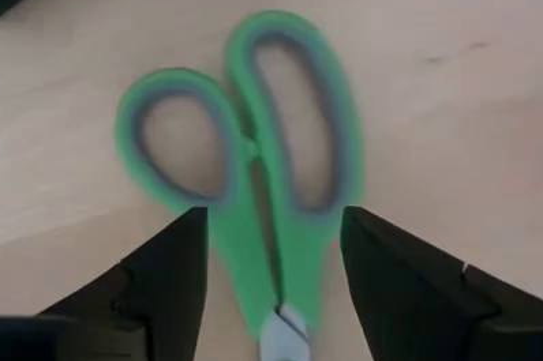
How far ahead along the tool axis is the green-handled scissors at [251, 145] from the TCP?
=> 3.6 centimetres.
